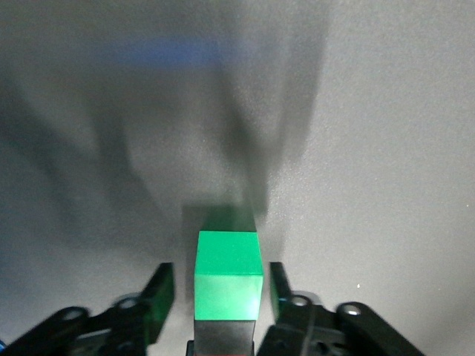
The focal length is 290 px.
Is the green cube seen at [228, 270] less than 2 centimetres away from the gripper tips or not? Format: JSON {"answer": false}
